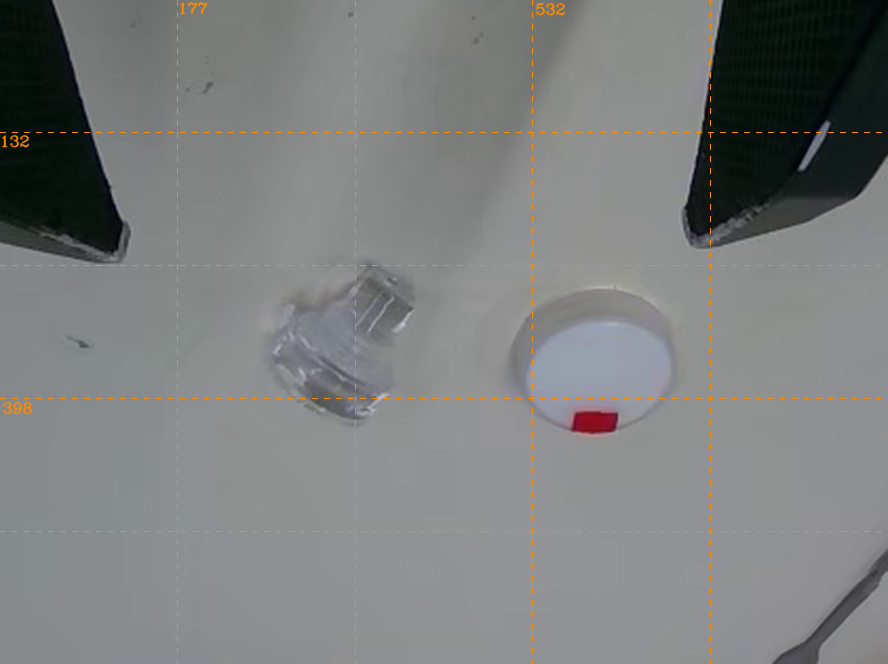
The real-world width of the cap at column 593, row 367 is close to 4.1 centimeters.
